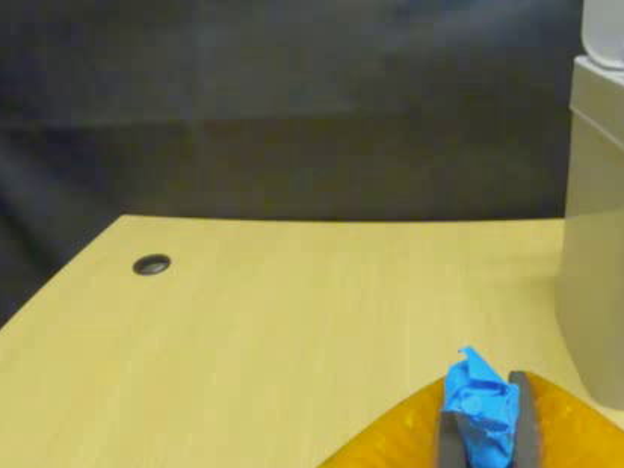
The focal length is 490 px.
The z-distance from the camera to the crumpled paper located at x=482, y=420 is 10.8 cm.
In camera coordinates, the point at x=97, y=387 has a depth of 44.2 cm.
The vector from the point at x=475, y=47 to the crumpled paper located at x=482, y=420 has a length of 60.3 cm.
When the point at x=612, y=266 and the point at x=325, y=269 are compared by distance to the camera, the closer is the point at x=612, y=266.
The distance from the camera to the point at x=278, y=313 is 53.7 cm.
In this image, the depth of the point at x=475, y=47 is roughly 57.6 cm.
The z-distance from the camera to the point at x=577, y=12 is 51.3 cm.
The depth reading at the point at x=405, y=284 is 56.0 cm.
